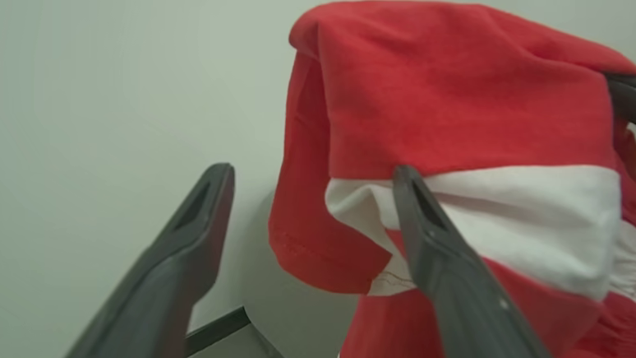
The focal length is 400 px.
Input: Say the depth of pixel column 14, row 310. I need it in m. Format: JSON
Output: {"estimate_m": 0.487}
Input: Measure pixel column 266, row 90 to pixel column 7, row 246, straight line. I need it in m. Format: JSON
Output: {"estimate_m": 0.394}
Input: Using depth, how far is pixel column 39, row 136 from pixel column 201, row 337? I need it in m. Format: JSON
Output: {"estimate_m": 0.449}
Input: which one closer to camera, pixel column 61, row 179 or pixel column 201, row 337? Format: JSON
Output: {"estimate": "pixel column 61, row 179"}
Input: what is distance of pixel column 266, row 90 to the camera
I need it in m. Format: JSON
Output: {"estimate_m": 0.612}
